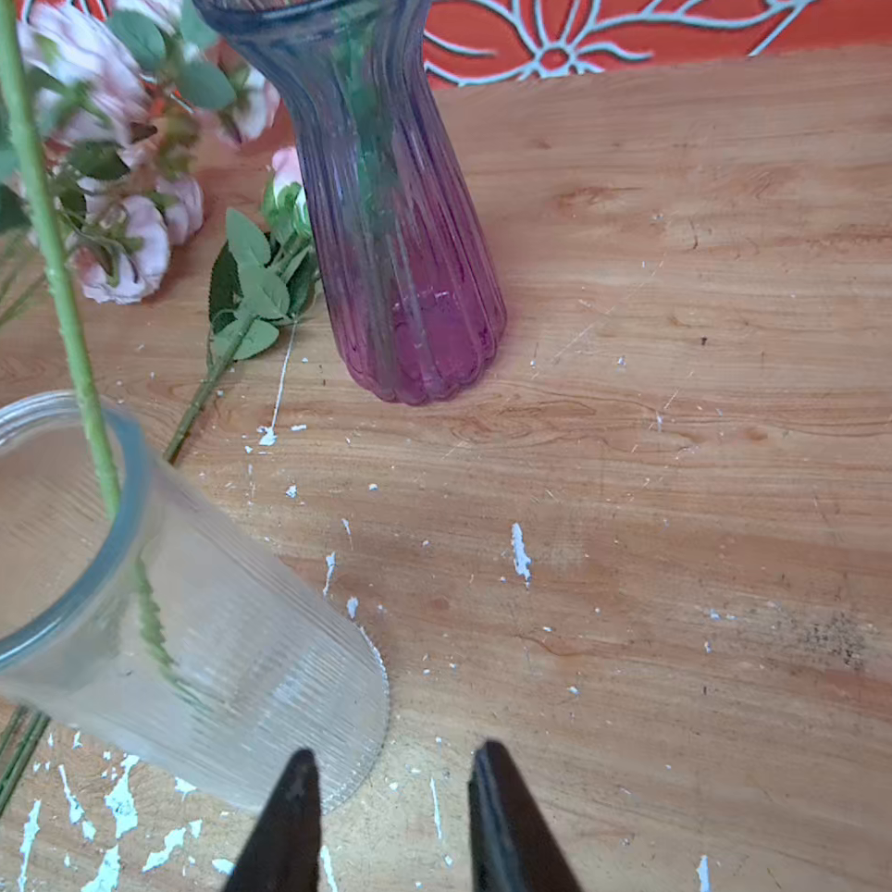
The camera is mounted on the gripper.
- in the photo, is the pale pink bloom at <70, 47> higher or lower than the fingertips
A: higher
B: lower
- A
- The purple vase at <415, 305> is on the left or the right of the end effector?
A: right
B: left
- A
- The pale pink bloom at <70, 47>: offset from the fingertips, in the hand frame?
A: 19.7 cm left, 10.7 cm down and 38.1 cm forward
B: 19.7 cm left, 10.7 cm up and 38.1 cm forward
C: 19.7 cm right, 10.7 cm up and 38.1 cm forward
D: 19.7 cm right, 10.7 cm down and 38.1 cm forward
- B
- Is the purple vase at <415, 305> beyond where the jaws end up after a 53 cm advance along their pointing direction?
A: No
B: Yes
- A
